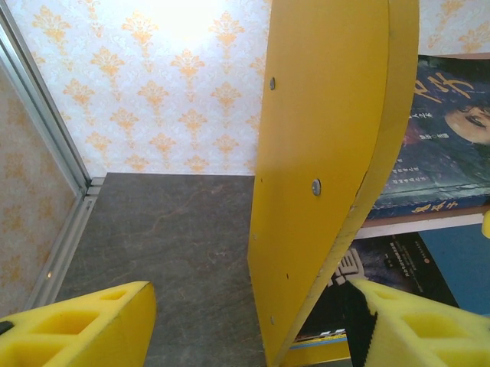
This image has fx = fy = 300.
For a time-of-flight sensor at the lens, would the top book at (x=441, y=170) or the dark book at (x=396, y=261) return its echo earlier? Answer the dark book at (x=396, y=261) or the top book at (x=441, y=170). the top book
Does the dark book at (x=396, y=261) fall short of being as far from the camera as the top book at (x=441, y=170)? no
